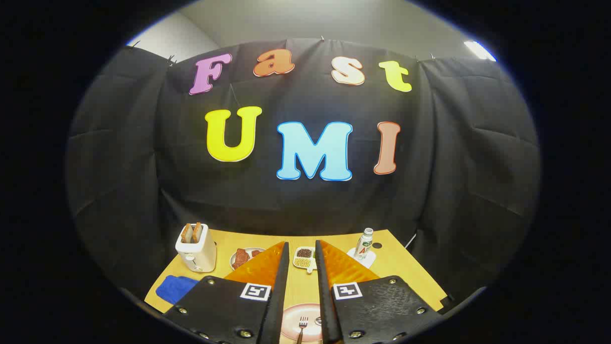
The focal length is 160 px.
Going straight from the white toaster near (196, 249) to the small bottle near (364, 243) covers 63.4 cm.
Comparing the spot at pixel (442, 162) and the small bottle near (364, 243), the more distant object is the spot at pixel (442, 162).
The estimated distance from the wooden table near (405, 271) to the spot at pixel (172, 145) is 134.0 cm.
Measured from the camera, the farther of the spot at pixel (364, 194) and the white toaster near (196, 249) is the spot at pixel (364, 194).
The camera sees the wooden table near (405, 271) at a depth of 47.0 cm.
